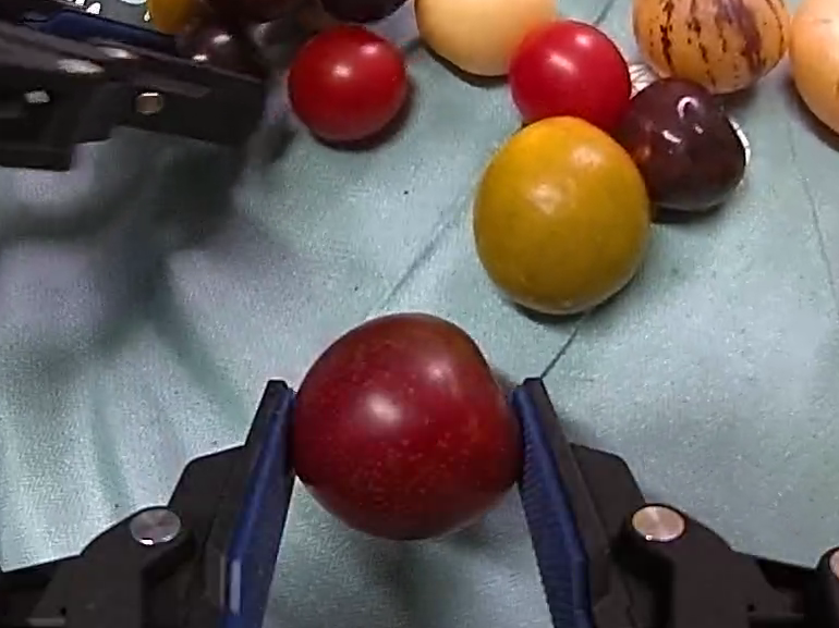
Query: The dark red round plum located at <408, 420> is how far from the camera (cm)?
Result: 9.9 cm from the camera.
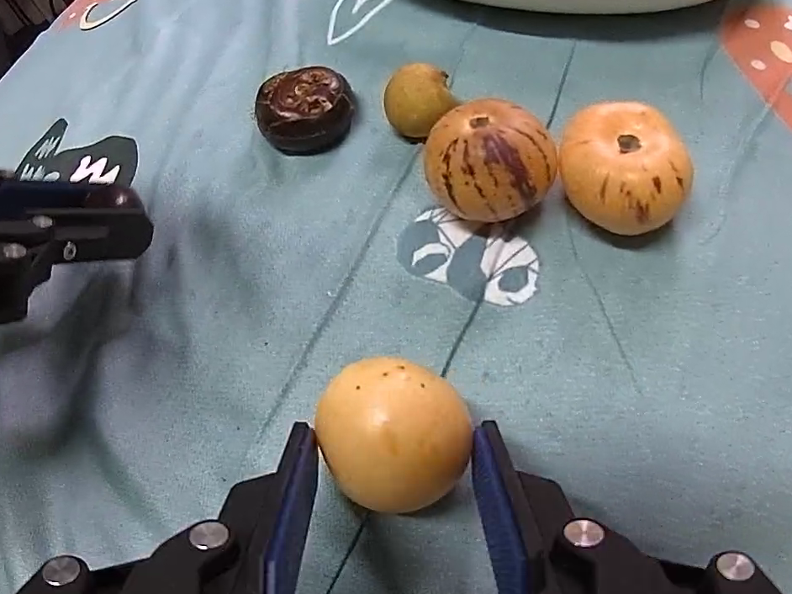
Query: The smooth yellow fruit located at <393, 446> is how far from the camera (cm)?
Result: 10.6 cm from the camera.
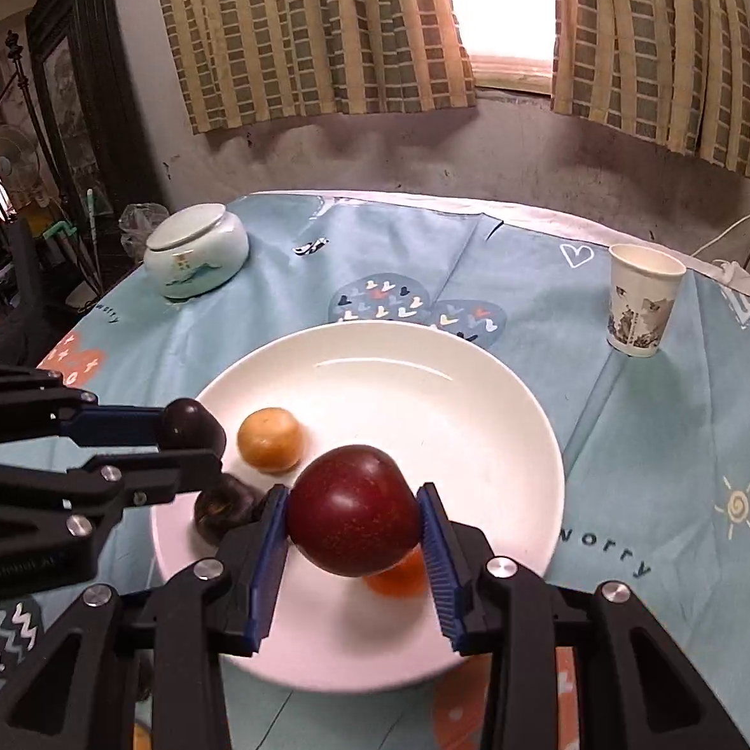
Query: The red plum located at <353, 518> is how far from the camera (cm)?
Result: 9.9 cm from the camera.
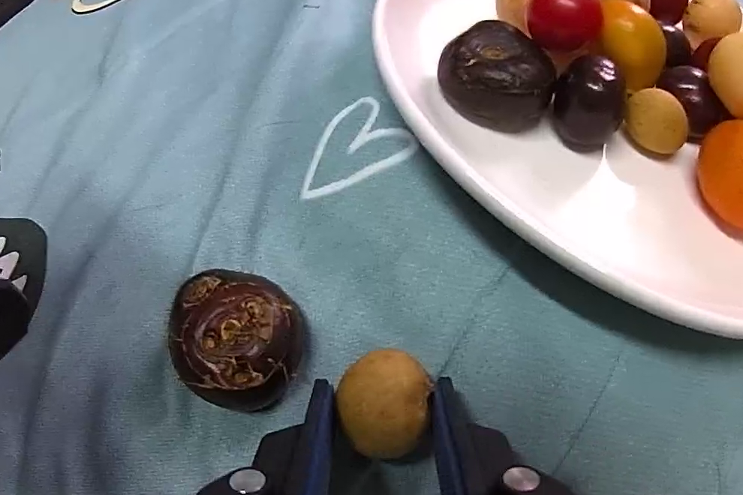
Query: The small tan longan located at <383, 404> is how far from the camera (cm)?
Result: 10.9 cm from the camera.
